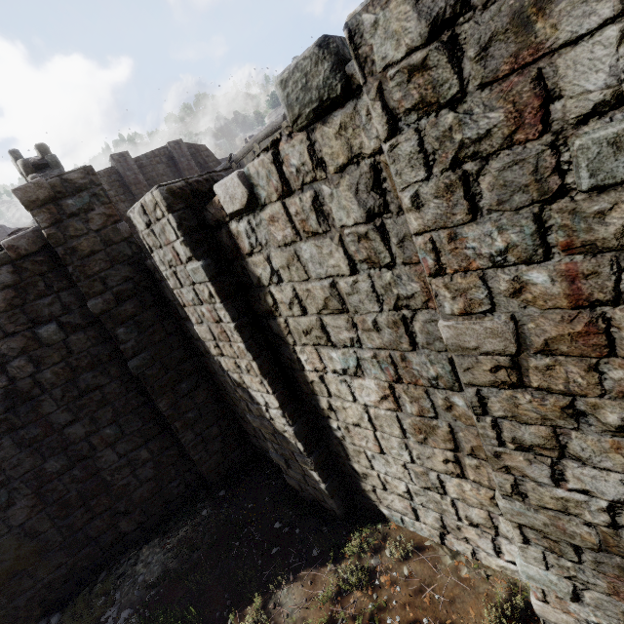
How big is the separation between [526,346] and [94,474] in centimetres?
830

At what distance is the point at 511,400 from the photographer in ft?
7.91

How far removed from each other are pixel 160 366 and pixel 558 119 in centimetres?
741

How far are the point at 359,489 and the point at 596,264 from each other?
5309 millimetres

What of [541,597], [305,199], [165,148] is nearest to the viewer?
[305,199]

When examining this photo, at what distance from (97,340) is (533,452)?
24.5 feet

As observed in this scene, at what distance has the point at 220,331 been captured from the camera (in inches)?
192

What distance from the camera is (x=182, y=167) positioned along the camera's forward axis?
2525cm

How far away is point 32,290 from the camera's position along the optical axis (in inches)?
233

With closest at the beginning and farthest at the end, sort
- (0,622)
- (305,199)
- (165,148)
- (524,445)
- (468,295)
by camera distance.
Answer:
1. (468,295)
2. (524,445)
3. (305,199)
4. (0,622)
5. (165,148)

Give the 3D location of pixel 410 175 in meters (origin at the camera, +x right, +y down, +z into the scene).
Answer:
(0.64, -0.88, 2.03)

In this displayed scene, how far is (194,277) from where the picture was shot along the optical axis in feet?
14.6

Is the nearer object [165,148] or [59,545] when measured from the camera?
[59,545]

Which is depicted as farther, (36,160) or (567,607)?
(36,160)

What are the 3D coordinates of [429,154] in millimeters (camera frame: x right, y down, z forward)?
(716, -960, 1901)

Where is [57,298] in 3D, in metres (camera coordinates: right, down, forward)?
(-5.00, -0.26, 6.12)

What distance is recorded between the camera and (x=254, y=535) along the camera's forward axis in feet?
20.6

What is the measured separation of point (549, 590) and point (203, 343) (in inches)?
247

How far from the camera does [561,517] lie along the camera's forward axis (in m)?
2.69

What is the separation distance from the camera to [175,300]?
644cm

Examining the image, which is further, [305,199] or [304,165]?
[305,199]

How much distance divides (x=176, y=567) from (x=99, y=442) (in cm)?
301

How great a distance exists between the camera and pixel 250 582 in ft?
18.0
